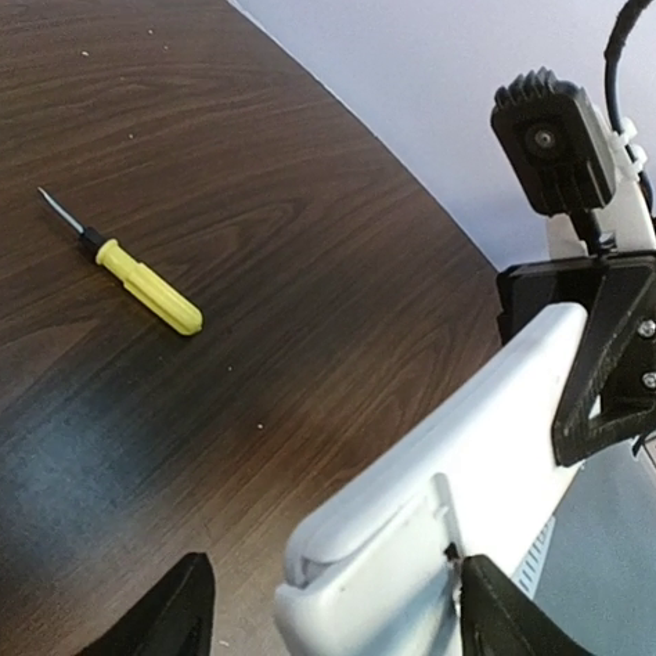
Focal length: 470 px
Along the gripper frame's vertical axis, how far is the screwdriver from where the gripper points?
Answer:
0.004 m up
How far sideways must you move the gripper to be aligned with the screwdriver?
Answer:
0.118 m left
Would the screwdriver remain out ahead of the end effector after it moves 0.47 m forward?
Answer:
no
